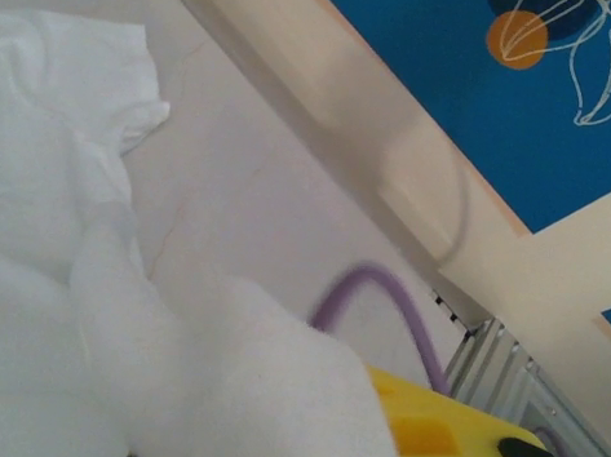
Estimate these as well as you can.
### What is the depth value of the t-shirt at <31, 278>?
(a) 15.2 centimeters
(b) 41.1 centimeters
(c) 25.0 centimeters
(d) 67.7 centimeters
b

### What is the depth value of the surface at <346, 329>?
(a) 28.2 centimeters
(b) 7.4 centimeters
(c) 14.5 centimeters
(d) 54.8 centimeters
d

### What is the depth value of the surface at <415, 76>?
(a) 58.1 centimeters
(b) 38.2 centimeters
a

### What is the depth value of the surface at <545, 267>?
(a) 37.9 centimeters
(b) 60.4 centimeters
b

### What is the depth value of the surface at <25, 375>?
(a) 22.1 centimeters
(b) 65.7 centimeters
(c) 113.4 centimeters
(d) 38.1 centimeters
d

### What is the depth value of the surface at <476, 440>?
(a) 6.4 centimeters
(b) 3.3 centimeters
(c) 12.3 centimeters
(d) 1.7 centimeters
a

